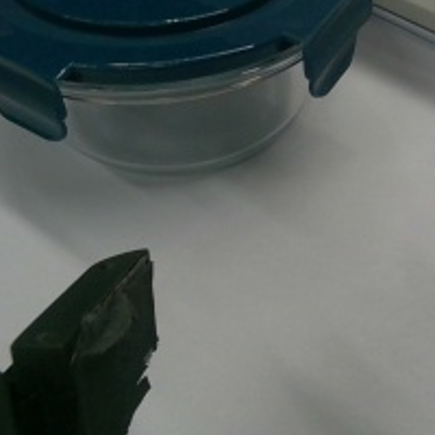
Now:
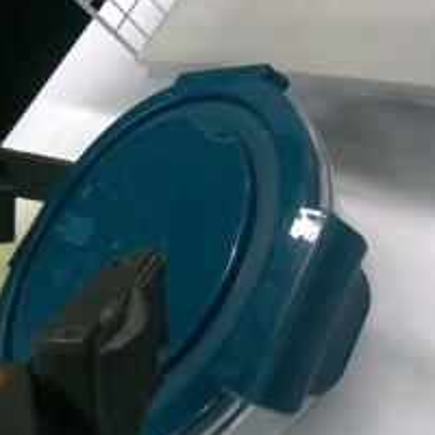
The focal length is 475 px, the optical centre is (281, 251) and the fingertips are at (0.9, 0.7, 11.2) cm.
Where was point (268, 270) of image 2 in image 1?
[304, 0]
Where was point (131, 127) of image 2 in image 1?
out of view
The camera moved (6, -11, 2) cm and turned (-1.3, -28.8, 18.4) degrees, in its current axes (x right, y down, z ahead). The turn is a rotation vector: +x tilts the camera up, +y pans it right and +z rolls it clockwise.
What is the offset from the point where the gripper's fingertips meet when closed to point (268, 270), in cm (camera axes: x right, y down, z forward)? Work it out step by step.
In image 1: (304, 0)
Lens distortion: small
Without the rotation = (304, 0) rotated by (1.3, 28.8, -18.4) degrees = (467, -80)
Shift in y = -80 - 270 = -350 px
Pixels from centre = -80 - 251 = -331 px
Depth = (focal length * move down - pixels from centre * move ahead) / shift = (475 * (-11) - (-331) * 2) / (-350) = (-5225 - (-662)) / (-350) = -4563 / (-350) = 13.0 cm
Right of the camera = (x - centre x) * depth / focal length = (268 - 281) * 13.0 / 475 = -0.4 cm
Down from the camera = (y - centre y) * depth / focal length = (270 - 251) * 13.0 / 475 = 0.5 cm
From the fingertips = (right, down, depth) - fingertips = (-0.4, 0.5, 13.0) - (0.9, 0.7, 11.2) = (-1.3, -0.2, 1.8) cm
Between the fingers? no
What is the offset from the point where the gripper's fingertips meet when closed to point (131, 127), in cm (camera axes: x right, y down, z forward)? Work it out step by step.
In image 1: out of view, so can't triangulate
Estimated depth ≈ 19.2 cm
Right of the camera = (x - centre x) * depth / focal length = (131 - 281) * 19.2 / 475 = -6.1 cm
Down from the camera = (y - centre y) * depth / focal length = (127 - 251) * 19.2 / 475 = -5.0 cm
From the fingertips = (right, down, depth) - fingertips = (-6.1, -5.0, 19.2) - (0.9, 0.7, 11.2) = (-7.0, -5.7, 8.0) cm
Between the fingers? no
